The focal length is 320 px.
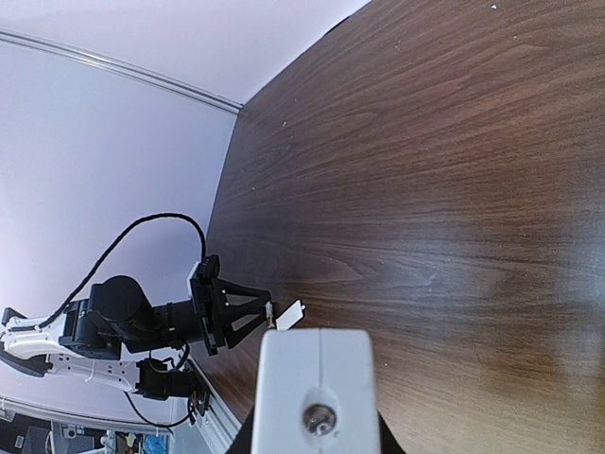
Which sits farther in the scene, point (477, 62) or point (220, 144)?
point (220, 144)

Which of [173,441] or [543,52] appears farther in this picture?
[173,441]

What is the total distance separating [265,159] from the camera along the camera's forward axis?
24.12 inches

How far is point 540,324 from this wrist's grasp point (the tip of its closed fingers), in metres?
0.16

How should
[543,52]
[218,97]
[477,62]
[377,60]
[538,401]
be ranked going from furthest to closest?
[218,97]
[377,60]
[477,62]
[543,52]
[538,401]

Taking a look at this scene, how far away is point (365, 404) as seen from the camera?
0.06 metres

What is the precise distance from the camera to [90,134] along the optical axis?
0.72m

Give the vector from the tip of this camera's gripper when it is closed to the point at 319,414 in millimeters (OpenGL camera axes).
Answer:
(1, 13, 30)

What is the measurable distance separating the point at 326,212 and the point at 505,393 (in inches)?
11.07

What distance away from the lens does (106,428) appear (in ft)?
2.19

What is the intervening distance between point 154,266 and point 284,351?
2.763 feet

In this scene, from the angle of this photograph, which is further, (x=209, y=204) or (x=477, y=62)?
(x=209, y=204)

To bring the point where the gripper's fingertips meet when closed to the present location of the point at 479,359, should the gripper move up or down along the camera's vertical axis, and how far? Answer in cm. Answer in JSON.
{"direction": "down", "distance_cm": 3.9}

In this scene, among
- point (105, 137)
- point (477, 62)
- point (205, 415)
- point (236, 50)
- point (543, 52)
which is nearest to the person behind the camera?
point (543, 52)

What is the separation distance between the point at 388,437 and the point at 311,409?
0.02 metres

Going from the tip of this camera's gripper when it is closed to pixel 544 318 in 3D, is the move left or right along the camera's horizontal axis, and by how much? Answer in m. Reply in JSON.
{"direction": "right", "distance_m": 0.148}

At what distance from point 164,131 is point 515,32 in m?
0.88

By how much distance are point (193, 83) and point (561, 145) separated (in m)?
0.94

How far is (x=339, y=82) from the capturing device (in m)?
0.45

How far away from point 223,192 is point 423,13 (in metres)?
0.62

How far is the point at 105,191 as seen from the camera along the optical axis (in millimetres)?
745

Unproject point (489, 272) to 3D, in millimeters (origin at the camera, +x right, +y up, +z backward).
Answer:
(129, -34, -201)

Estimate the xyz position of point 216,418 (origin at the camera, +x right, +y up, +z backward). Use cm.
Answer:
(-17.6, -37.2, -52.4)

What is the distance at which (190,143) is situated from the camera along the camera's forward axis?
2.885ft

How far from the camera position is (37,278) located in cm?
62.8

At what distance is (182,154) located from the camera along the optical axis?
0.87 m

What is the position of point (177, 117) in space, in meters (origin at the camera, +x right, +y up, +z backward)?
(-0.385, 0.319, -0.863)
